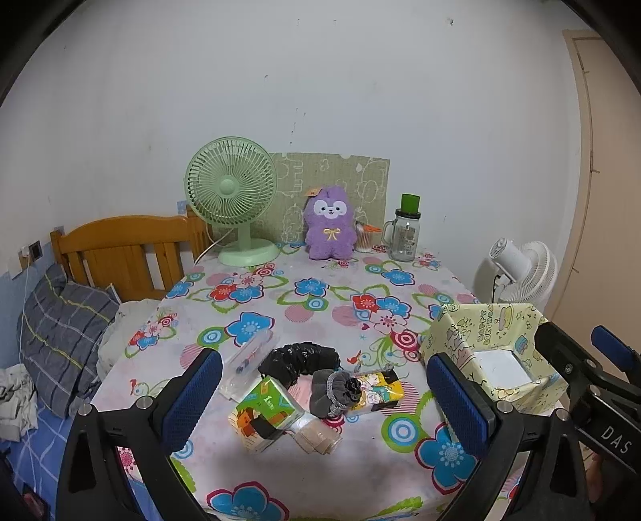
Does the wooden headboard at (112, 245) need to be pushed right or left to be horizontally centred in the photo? Right
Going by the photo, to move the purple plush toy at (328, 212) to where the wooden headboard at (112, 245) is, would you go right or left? Left
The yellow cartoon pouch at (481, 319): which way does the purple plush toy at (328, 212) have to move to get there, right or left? Right
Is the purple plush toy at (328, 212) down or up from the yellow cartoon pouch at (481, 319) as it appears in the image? Up
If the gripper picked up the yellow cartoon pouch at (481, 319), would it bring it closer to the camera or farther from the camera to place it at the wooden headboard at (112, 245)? Farther
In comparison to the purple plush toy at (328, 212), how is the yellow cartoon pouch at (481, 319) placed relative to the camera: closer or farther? Closer
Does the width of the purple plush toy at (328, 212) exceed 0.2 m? No
